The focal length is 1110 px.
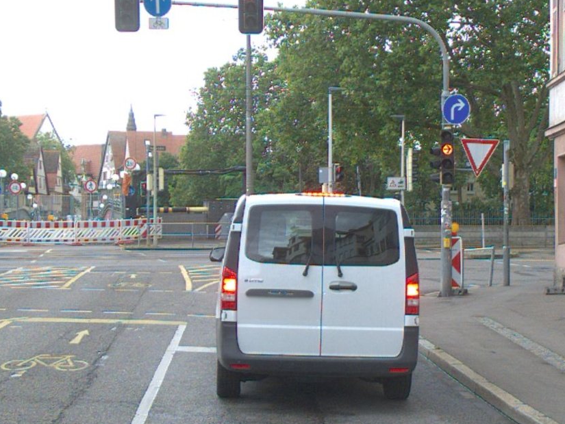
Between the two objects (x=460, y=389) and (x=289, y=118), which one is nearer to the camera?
(x=460, y=389)

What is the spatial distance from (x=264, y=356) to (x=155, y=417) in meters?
1.06

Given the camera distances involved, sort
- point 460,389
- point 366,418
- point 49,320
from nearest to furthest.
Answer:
point 366,418, point 460,389, point 49,320

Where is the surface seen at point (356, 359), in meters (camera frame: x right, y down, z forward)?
(0.65, 1.23, 9.64)

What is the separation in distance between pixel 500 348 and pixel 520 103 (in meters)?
42.0

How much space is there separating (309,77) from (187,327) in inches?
1375

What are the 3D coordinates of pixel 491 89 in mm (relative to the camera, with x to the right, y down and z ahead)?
(10746, -6018, 56862)

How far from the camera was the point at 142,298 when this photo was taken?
21.8 m

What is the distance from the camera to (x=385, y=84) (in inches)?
1834

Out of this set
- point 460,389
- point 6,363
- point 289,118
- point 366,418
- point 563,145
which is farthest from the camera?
point 289,118

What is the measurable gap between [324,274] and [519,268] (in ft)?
76.6

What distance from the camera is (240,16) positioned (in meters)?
22.8

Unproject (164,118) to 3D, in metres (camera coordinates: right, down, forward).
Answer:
(-4.81, -3.61, 45.67)

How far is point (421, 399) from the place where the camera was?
34.2ft

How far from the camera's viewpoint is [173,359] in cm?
1328

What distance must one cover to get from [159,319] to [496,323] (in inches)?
212

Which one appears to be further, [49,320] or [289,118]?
[289,118]

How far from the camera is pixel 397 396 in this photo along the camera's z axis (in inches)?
408

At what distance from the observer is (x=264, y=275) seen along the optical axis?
9.63m

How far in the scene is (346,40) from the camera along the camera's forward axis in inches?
1917

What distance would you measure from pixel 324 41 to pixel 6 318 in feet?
115

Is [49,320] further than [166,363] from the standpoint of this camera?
Yes

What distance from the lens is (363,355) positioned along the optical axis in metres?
9.68
